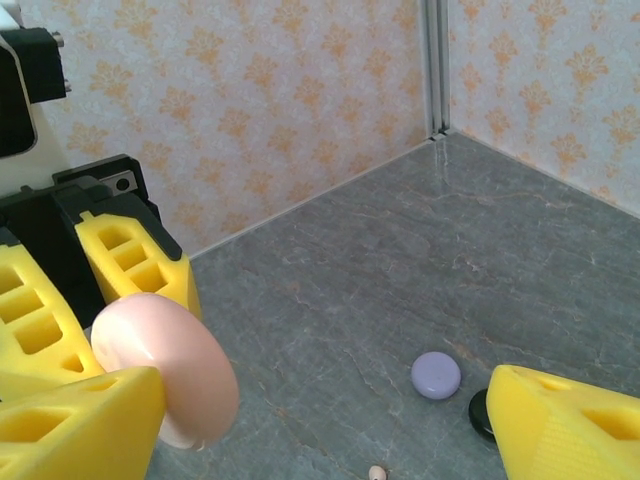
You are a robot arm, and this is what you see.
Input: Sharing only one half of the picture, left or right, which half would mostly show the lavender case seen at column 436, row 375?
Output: Right.
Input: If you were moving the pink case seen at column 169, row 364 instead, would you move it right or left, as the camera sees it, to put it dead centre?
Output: Right.
